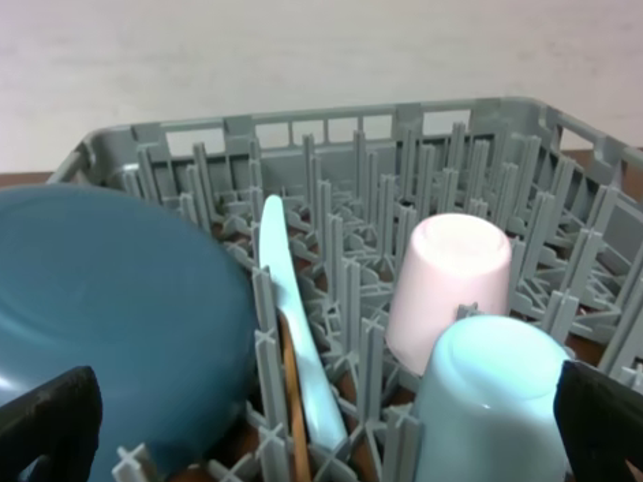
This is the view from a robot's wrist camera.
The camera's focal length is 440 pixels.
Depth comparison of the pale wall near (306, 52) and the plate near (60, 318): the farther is the pale wall.
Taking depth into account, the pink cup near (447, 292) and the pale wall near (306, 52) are four hundred six millimetres apart.
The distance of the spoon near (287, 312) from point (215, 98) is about three hundred eighty-six millimetres.
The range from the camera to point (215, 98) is five hundred sixty-seven millimetres.
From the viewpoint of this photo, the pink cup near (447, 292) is two hundred forty-one millimetres away.
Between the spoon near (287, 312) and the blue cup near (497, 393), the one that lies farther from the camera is the spoon.
